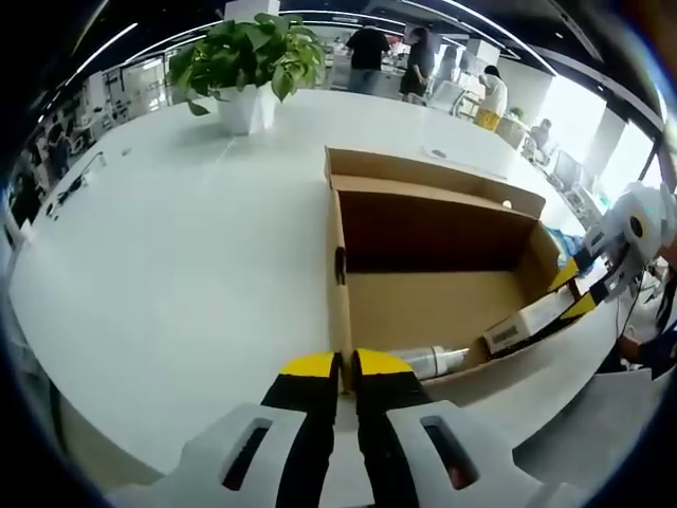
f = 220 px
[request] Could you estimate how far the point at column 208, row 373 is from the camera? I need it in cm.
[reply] ~15 centimetres
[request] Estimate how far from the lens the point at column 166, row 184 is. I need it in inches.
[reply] ~12 inches
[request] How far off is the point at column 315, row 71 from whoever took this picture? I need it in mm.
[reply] ~388 millimetres
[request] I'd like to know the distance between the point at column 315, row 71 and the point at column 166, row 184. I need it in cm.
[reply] ~40 centimetres
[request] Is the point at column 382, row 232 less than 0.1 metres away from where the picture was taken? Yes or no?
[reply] no
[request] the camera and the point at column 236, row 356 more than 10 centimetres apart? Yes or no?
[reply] yes
